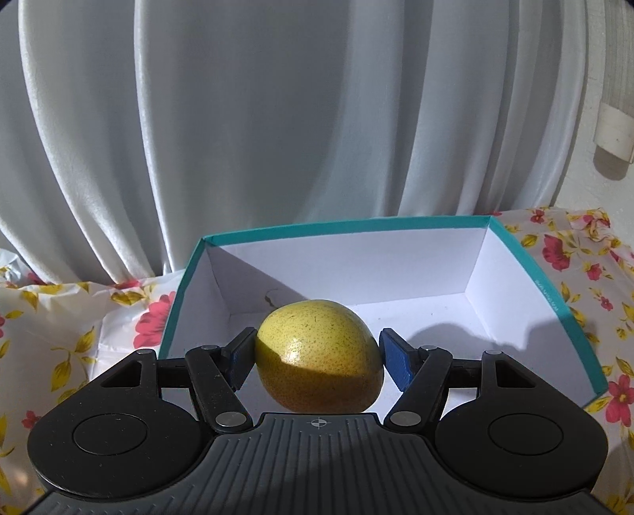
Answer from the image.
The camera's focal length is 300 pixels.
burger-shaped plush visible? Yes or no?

No.

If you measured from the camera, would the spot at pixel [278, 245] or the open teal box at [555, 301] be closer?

open teal box at [555, 301]

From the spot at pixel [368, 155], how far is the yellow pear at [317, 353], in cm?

31.6

